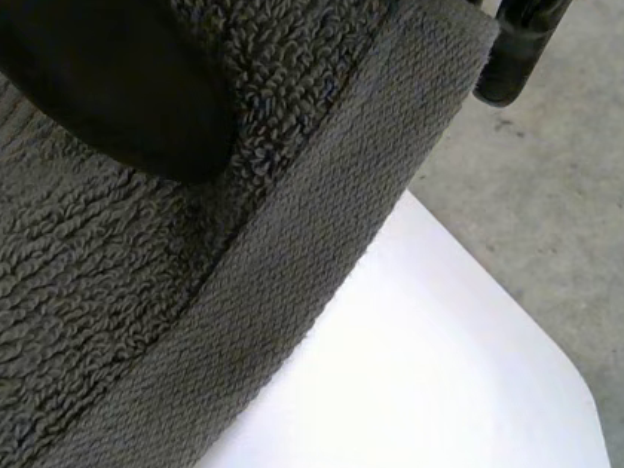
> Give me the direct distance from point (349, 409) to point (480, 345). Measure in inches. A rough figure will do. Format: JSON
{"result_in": 8}
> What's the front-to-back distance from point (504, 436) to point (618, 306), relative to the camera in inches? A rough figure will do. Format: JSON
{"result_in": 8}
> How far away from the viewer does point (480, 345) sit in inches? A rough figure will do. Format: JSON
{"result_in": 17}
